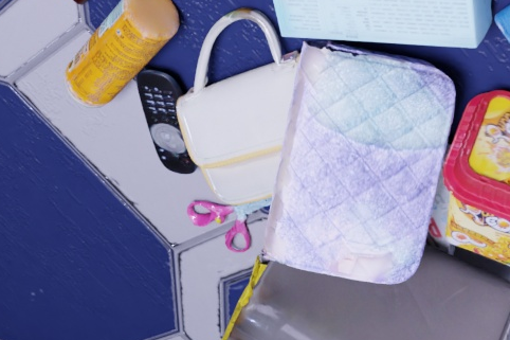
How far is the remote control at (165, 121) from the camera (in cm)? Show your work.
Edge pixels: (156, 69), (180, 173)
Actual size parallel to the image plane: about 11.0 cm
Apparent size = sqrt((180 - 156)^2 + (173 - 69)^2) = 107 px
Focal length: about 970 px
Distance = focal length * actual size / apparent size = 970 * 11.0 / 107 = 99.7 cm
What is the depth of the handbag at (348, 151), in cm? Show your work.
Edge pixels: (383, 54), (340, 277)
Actual size parallel to the image plane: about 19.4 cm
Apparent size = sqrt((383 - 340)^2 + (277 - 54)^2) = 227 px
Distance = focal length * actual size / apparent size = 970 * 19.4 / 227 = 82.9 cm
